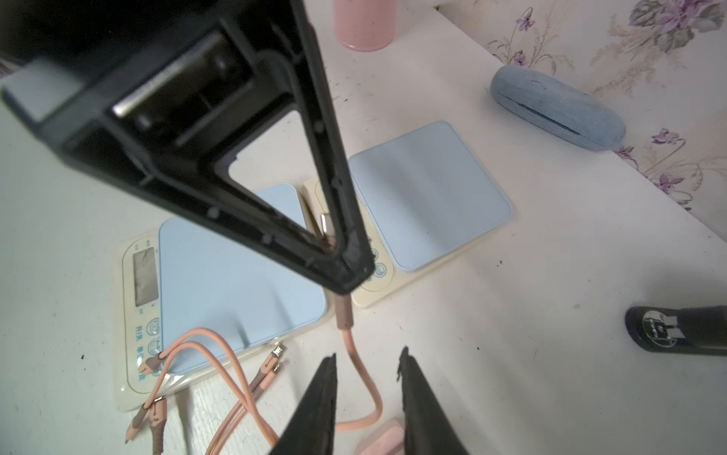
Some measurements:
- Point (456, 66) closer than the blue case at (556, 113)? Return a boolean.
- false
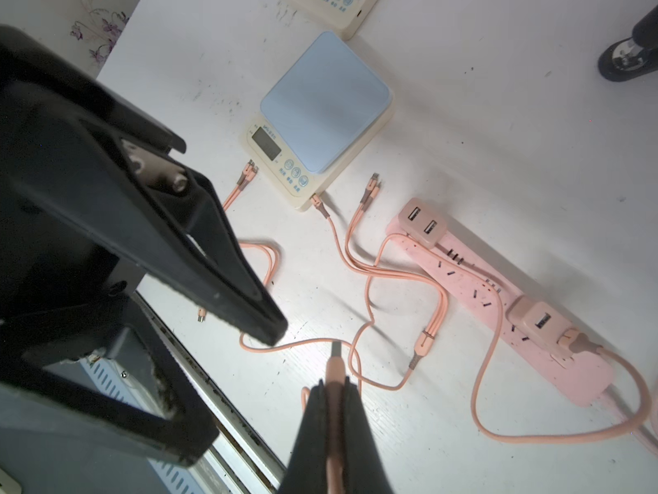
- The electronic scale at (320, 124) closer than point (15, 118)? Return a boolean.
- false
